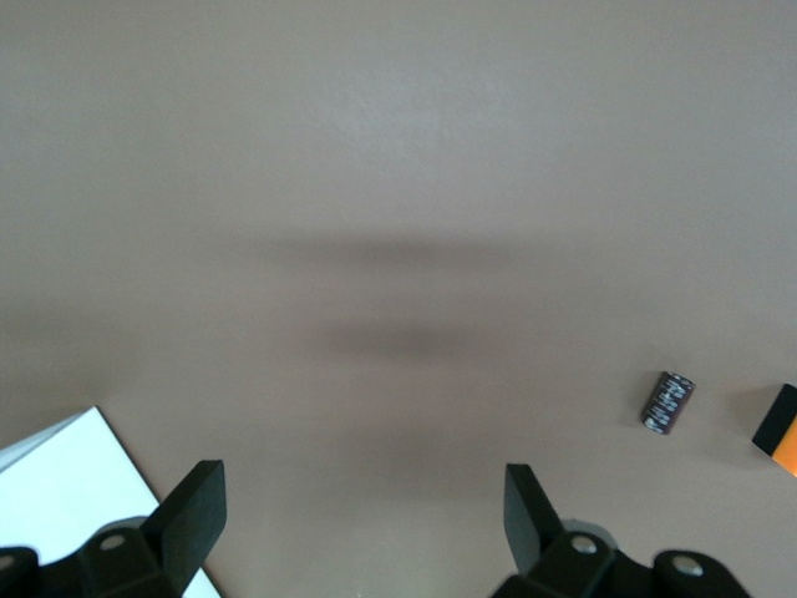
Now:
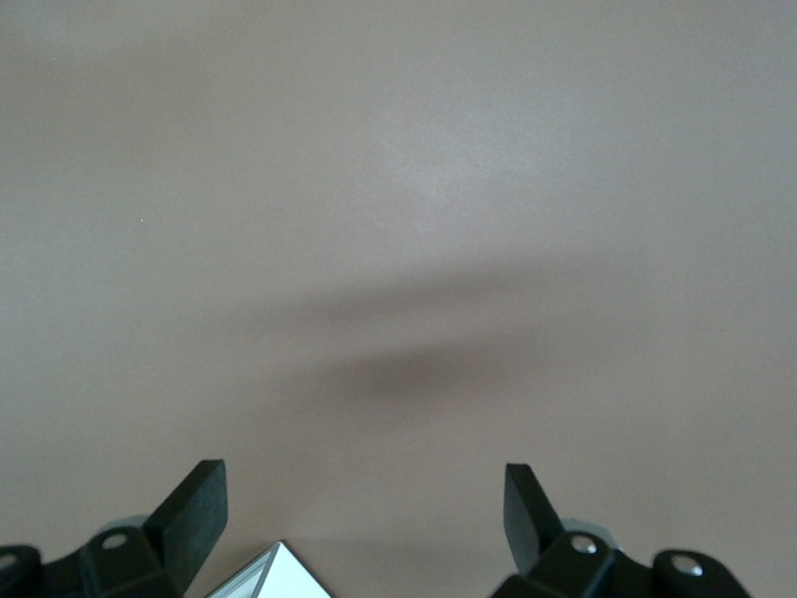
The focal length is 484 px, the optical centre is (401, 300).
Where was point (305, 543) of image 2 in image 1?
[113, 411]
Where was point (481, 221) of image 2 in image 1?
[303, 163]
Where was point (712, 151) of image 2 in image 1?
[504, 150]
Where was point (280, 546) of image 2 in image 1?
[92, 409]
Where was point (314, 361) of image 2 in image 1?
[140, 255]
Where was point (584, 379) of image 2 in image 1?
[368, 318]
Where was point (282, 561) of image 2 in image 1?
[87, 421]
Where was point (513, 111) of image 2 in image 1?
[346, 73]
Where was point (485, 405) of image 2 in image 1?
[282, 323]
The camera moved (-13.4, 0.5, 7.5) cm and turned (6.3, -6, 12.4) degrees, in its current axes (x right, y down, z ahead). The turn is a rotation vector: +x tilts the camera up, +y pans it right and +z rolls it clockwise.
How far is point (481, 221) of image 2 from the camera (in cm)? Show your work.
Same point in image 1: (303, 163)
Lens distortion: small
Without the rotation = (303, 163) rotated by (-6.3, 6, -12.4) degrees = (336, 238)
Disparity in x = 336 − 481 = -145 px
Pixels from centre = 336 − 401 = -65 px
Depth = (focal length × move right − pixels from centre × move ahead) / disparity = (484 × (-13.4) − (-65) × 7.5) / (-145) = (-6485.6 − (-487.5)) / (-145) = -5998.1 / (-145) = 41.4 cm
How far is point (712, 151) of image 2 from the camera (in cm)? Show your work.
Same point in image 1: (504, 150)
Lens distortion: small
Without the rotation = (504, 150) rotated by (-6.3, 6, -12.4) degrees = (525, 180)
Disparity in x = 525 − 712 = -187 px
Pixels from centre = 525 − 401 = 124 px
Depth = (focal length × move right − pixels from centre × move ahead) / disparity = (484 × (-13.4) − 124 × 7.5) / (-187) = (-6485.6 − 930) / (-187) = -7415.6 / (-187) = 39.7 cm
